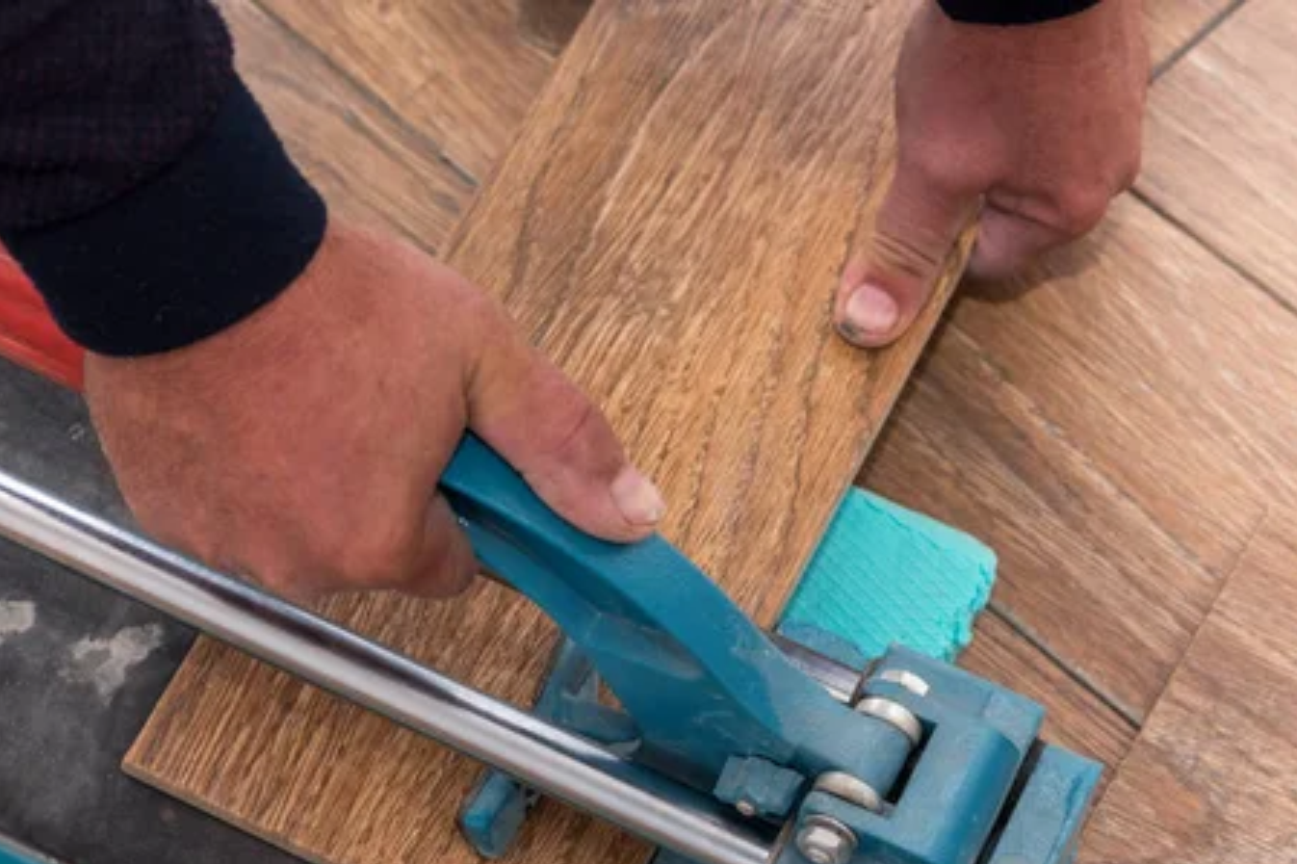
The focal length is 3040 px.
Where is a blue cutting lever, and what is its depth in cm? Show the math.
Position in the image: (662, 642)
Edge pixels: (443, 475), (882, 787)
Size in pixels = √((882 - 443)² + (787 - 475)²) = 539 px
Physical size ≈ 10.6 cm
Depth = focal length · physical size / size in pixels = 3040 · 10.6 / 539 = 59.8 cm
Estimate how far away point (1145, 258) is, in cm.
77.0
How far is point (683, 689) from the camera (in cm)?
60.3
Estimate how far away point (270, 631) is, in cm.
65.1
